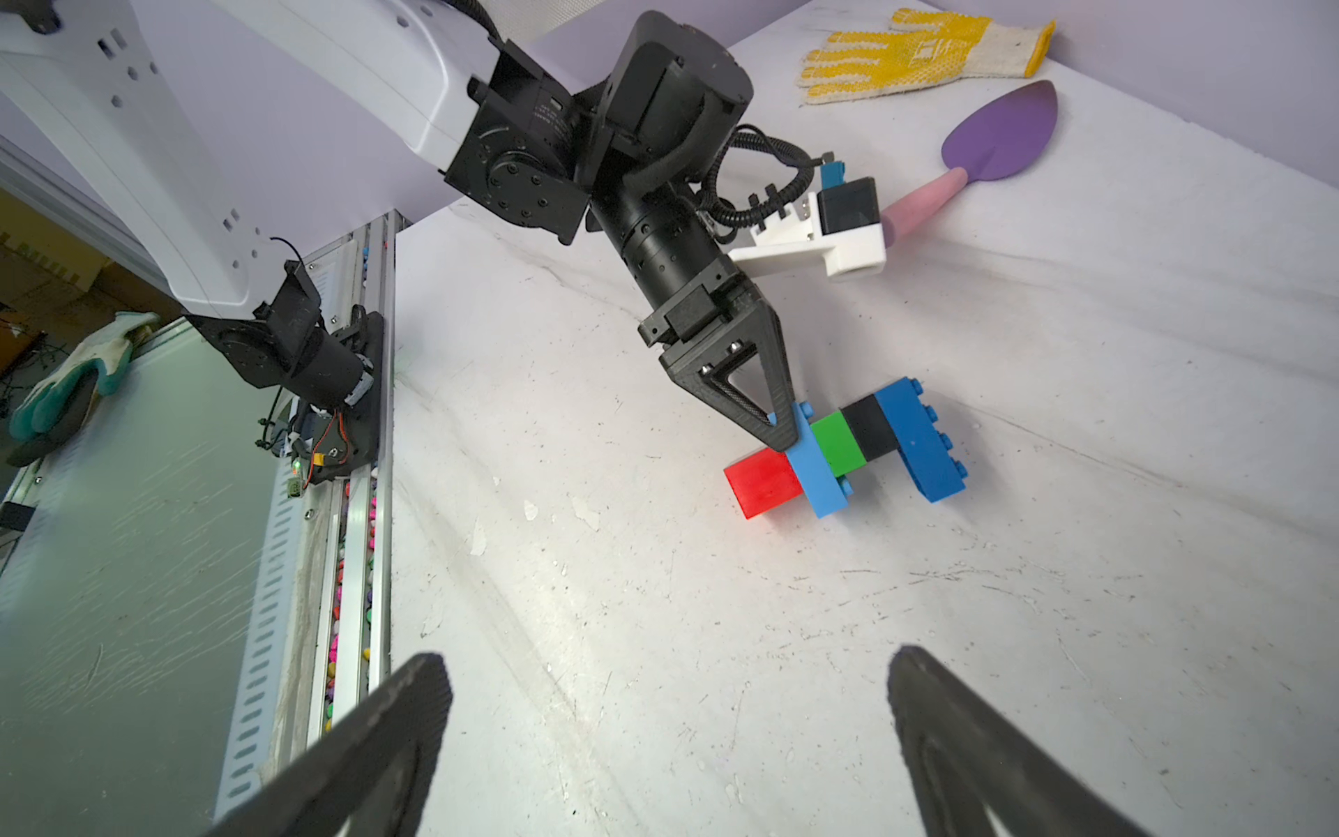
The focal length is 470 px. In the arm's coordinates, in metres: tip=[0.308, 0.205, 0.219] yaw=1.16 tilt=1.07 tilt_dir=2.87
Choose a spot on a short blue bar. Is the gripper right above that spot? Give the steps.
Short blue bar: at (818, 472)
Spot straight below the gripper: (756, 722)
Offset right in the image ≈ 0.052 m
Offset up in the image ≈ 0.113 m
Image right, in the arm's axes = (cos(yaw), sin(yaw)) = (cos(1.16), sin(1.16)) = (0.399, 0.917)
Image up, in the arm's axes = (-sin(yaw), cos(yaw)) = (-0.917, 0.399)
Move = offset right × image right + offset up × image up = 0.052 × (0.399, 0.917) + 0.113 × (-0.917, 0.399) = (-0.083, 0.093) m
Target = tip + move = (0.308, 0.205) + (-0.083, 0.093) = (0.225, 0.298) m
Distance to move = √((-0.083)² + 0.093²) = 0.125 m
Lined up (within 0.02 m)? 0.125 ≥ 0.02, so no
